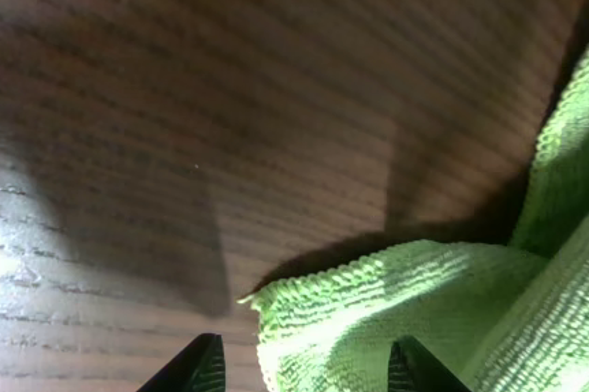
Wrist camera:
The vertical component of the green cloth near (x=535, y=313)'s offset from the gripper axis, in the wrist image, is 0.8 centimeters up.
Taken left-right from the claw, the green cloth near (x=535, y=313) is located 5.1 centimeters to the right.
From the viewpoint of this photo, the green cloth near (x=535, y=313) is 9.6 centimeters away.
